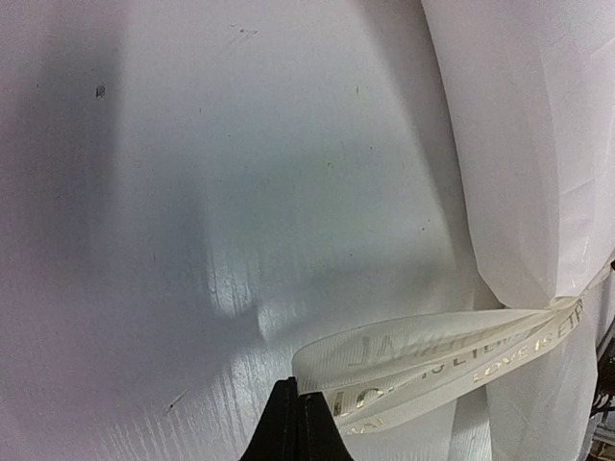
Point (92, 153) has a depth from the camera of 9.5cm.
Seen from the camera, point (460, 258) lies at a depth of 17.4cm.
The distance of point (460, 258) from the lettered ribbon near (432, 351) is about 8.6cm.
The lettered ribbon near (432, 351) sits 10.5cm from the camera.
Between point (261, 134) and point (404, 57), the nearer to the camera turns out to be point (261, 134).
